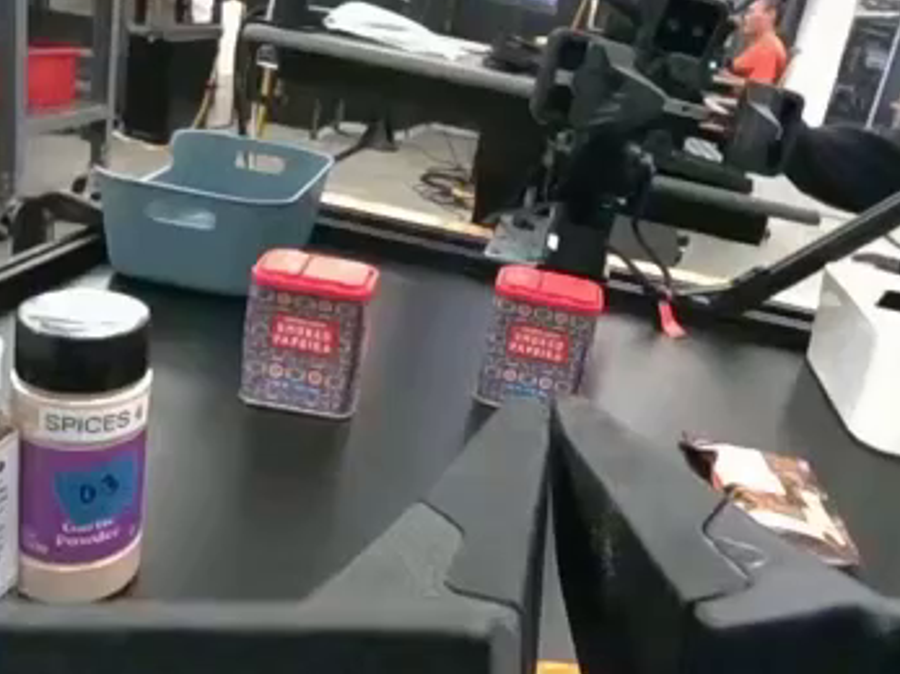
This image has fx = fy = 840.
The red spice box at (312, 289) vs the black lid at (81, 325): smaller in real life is the black lid.
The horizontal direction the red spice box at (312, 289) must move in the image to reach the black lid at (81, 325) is left.
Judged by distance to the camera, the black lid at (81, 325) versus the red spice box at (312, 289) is closer.
